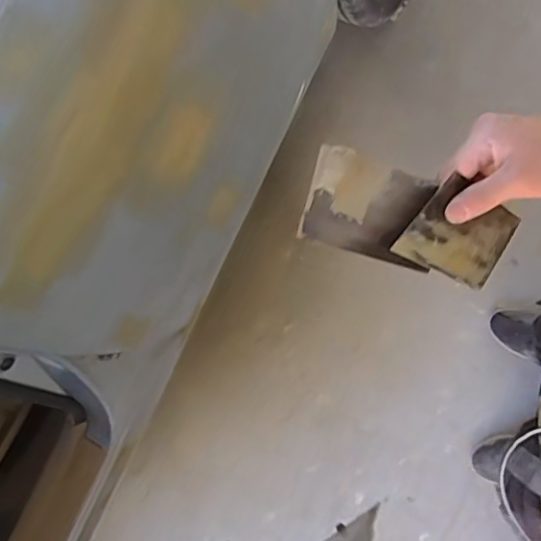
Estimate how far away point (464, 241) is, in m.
0.476
